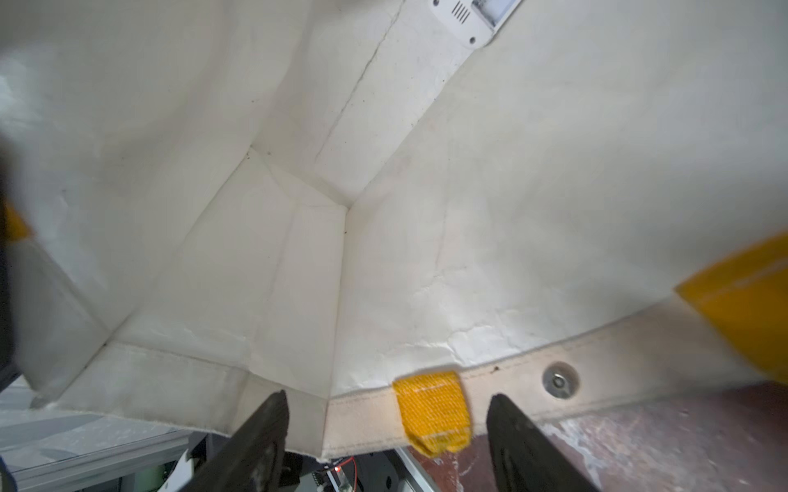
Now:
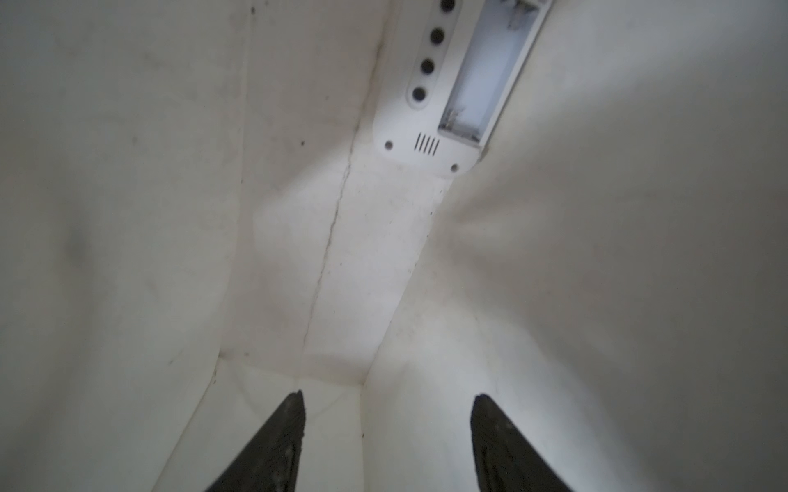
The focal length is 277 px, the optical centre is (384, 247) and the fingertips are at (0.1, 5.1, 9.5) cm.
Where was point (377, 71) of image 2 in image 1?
out of view
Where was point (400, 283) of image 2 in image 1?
[402, 132]
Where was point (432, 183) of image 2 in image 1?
[452, 55]
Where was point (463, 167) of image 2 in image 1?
[478, 42]
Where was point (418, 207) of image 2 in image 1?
[436, 72]
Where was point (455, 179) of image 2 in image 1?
[469, 54]
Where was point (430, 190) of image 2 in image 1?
[449, 60]
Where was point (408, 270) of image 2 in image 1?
[411, 124]
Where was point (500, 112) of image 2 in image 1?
[514, 9]
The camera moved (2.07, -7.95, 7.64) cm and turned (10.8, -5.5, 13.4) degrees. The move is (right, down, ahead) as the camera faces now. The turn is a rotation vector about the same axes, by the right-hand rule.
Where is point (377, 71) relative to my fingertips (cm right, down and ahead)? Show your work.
Match in image 1: out of view, so can't triangulate
Depth ≈ 14.3 cm
Right of the camera ≈ -0.3 cm
Down from the camera ≈ -8.5 cm
From the fingertips = (right, down, depth) - fingertips = (-0.3, -8.5, 14.3) - (0.1, 5.1, 9.5) = (-0.4, -13.6, 4.8) cm
Between the fingers? no
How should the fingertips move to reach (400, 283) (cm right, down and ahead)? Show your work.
Match in image 1: (402, 132)
Lens distortion: small, but non-square pixels can throw off triangulation
Depth ≈ 21.1 cm
Right of the camera ≈ 1.2 cm
Down from the camera ≈ 2.5 cm
From the fingertips = (right, down, depth) - fingertips = (1.2, 2.5, 21.1) - (0.1, 5.1, 9.5) = (1.1, -2.6, 11.6) cm
Between the fingers? no
